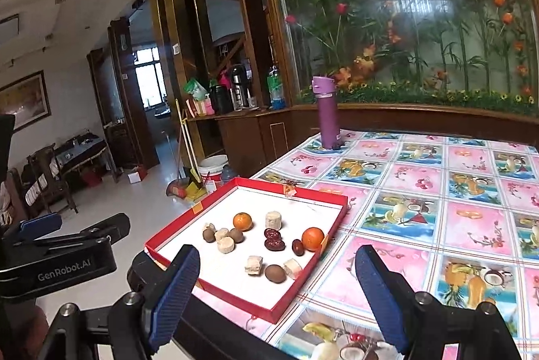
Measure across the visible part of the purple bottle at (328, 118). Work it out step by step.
Physical size ≈ 21.7 cm
Edges: (322, 76), (333, 148)
Apparent size = √((333 - 322)² + (148 - 76)²) = 73 px
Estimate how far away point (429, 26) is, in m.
1.023
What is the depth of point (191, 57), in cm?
201.9
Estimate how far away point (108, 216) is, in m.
2.218
